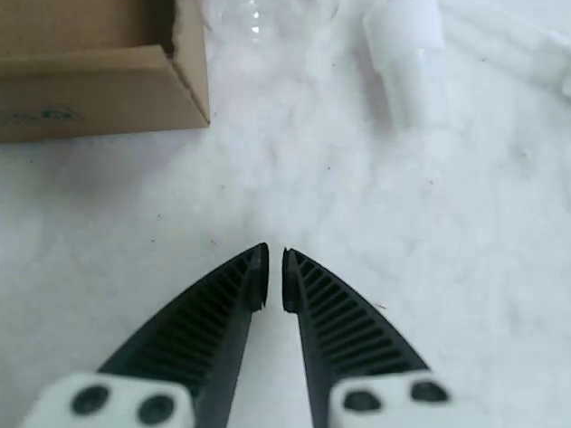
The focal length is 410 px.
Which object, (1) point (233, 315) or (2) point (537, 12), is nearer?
(1) point (233, 315)

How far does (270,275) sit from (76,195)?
0.073m

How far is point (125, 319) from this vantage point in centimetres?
14.3

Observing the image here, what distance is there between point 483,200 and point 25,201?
16.2 cm

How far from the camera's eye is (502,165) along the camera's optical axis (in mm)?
147

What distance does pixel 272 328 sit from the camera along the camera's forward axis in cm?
14.3

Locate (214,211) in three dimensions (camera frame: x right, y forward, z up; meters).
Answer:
(-0.025, 0.145, 0.001)

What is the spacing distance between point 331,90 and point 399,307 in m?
0.081

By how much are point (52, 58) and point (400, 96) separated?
9.8 centimetres

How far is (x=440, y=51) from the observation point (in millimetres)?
128

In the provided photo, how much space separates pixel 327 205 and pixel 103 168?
3.15 inches

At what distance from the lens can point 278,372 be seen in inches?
5.57

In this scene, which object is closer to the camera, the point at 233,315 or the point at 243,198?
the point at 233,315

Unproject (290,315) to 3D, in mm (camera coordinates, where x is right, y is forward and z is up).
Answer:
(2, 143, -35)

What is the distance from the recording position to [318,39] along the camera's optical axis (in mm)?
149

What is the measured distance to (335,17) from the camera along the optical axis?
14.9 cm

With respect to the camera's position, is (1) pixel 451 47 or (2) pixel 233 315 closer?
(2) pixel 233 315

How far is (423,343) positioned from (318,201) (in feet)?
0.204

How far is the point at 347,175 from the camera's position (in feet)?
0.480

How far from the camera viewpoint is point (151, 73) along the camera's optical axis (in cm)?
9.6

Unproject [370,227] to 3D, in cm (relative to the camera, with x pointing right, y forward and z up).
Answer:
(3.1, 14.6, -0.5)
